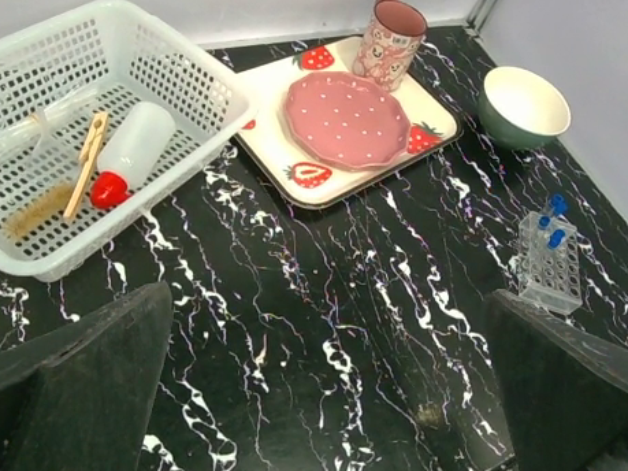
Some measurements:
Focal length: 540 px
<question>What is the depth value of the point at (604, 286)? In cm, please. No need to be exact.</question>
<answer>76 cm</answer>
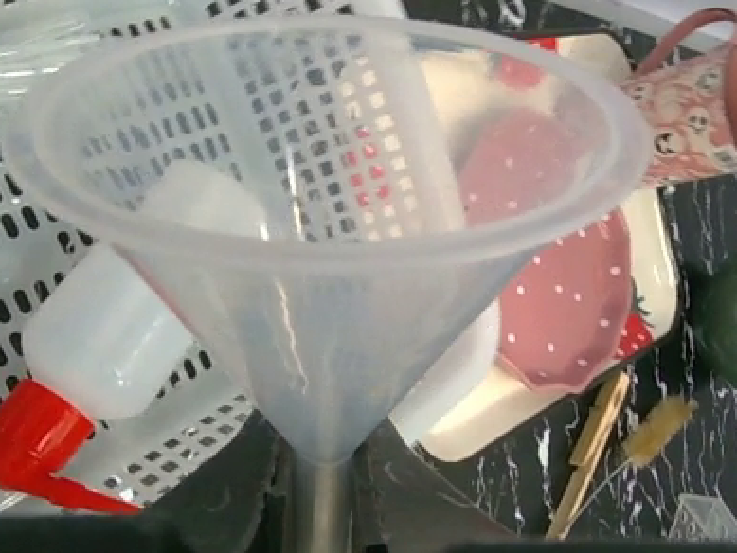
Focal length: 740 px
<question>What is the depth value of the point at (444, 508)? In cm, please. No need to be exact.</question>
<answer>9 cm</answer>
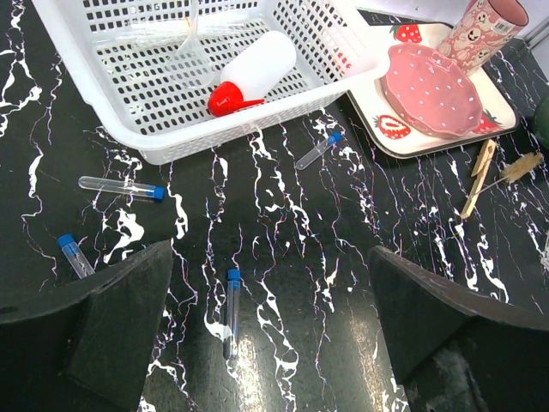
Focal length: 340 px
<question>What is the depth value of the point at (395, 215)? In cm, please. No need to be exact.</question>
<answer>46 cm</answer>
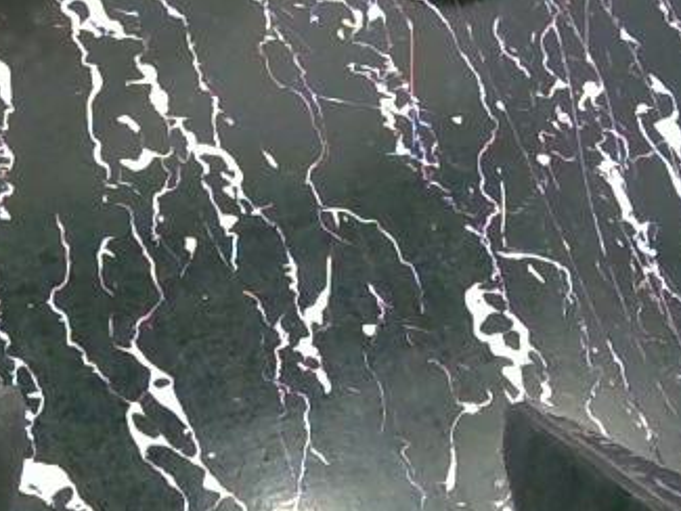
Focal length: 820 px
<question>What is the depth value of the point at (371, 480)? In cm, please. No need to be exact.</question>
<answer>35 cm</answer>
